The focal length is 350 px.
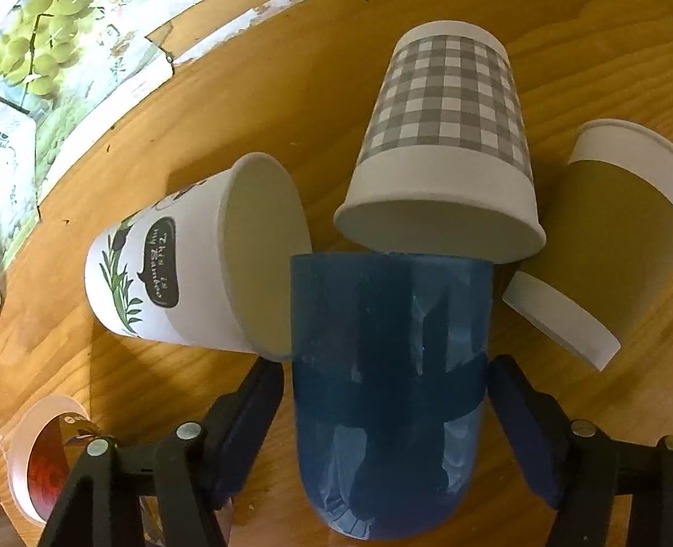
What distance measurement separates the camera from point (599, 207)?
98mm

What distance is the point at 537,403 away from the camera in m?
0.077

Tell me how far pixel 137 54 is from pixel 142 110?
64 millimetres

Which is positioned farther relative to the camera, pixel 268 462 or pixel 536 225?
pixel 268 462

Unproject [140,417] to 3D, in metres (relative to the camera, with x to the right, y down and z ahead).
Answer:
(-0.126, 0.089, 0.178)

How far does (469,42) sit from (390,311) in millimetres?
106

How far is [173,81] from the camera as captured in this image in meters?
0.186

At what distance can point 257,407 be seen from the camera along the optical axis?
94mm

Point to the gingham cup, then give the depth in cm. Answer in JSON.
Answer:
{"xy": [443, 142], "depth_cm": 9.3}

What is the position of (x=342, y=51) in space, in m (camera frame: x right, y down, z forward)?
(0.000, -0.128, 0.170)

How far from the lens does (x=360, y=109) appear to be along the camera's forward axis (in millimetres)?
166

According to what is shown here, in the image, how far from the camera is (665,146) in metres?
0.077

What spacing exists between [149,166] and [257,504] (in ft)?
0.684

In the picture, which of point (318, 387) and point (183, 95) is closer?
point (318, 387)

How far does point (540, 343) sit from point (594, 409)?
0.058 meters

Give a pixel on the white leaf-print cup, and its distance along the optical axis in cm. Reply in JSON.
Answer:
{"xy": [179, 265], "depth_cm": 10.5}

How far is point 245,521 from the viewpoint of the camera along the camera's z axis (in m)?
0.165

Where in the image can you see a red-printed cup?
(50, 456)

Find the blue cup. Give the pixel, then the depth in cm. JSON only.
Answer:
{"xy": [387, 389], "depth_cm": 8.9}

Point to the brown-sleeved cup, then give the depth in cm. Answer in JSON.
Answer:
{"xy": [616, 231], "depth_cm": 9.2}

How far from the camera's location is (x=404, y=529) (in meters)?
0.095

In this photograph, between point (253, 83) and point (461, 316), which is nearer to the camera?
point (461, 316)
